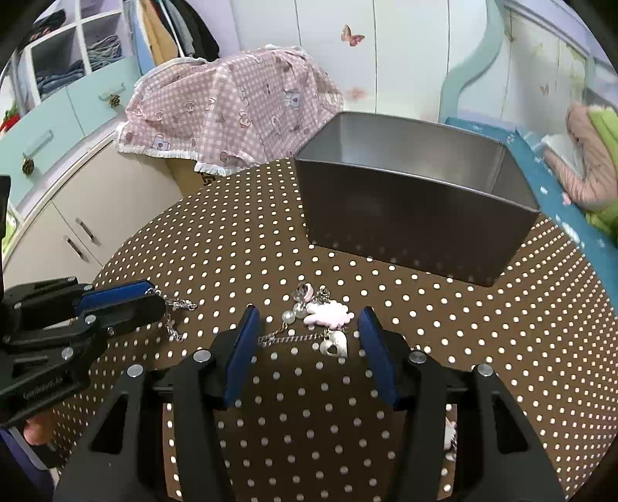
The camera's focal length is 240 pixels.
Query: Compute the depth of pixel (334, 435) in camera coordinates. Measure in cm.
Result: 9.1 cm.
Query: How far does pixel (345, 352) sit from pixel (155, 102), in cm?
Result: 94.5 cm.
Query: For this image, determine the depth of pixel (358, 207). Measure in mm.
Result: 131 mm.
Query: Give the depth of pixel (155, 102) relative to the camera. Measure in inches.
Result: 23.5 in.
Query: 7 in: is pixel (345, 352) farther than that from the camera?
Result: Nope.
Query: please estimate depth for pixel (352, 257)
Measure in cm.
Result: 16.2 cm.
